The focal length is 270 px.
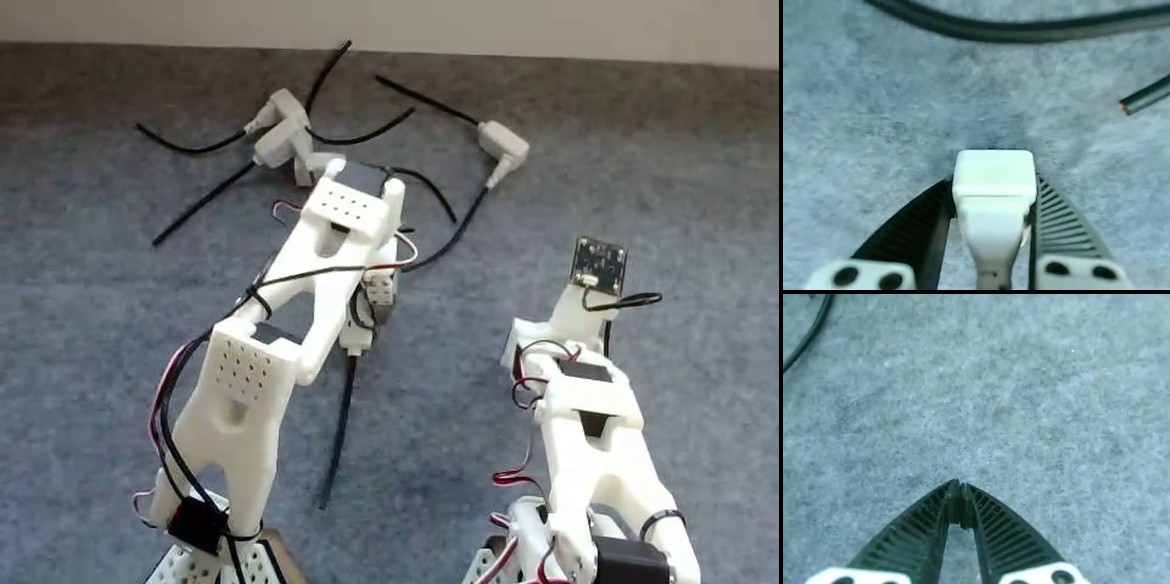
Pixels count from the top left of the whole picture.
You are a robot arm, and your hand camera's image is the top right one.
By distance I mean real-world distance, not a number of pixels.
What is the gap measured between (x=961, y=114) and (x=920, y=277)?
5.2cm

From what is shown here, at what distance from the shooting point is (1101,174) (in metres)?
0.105

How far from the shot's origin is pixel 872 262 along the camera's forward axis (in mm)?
77

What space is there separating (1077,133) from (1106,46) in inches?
1.18

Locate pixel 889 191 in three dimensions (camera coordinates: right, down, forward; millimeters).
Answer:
(-40, 21, 125)

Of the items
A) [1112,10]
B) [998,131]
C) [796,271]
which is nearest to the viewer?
[1112,10]

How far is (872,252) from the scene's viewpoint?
83mm

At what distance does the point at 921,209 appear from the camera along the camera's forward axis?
0.104m

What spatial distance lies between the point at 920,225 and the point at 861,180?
0.042 metres

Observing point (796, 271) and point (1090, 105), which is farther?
point (796, 271)

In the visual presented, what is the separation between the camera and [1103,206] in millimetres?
117

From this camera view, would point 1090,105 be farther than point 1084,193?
No

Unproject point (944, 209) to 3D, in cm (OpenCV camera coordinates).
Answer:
(-1.3, 2.5, 10.8)

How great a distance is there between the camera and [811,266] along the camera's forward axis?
18.4cm

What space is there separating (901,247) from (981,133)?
4.6cm

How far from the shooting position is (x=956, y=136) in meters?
0.101

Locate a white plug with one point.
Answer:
[993,194]

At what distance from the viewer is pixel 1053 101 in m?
0.088
